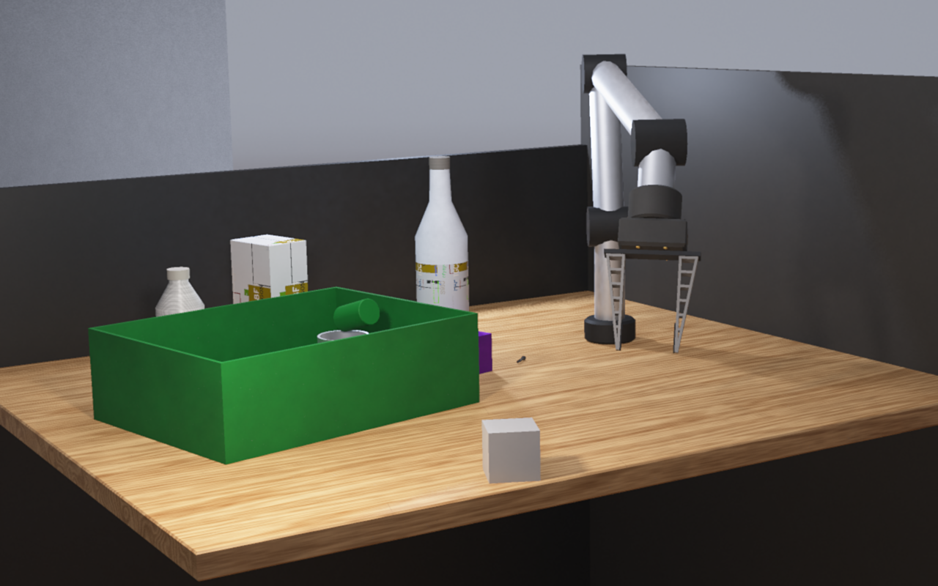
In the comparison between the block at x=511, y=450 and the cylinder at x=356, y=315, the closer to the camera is the block.
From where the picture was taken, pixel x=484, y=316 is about 2.7 m away.
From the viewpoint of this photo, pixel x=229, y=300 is 2.5 m away.
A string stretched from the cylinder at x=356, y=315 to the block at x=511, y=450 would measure 0.4 m.
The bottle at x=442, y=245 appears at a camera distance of 2.3 m.
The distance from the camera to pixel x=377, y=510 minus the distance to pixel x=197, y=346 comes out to -0.5 m.
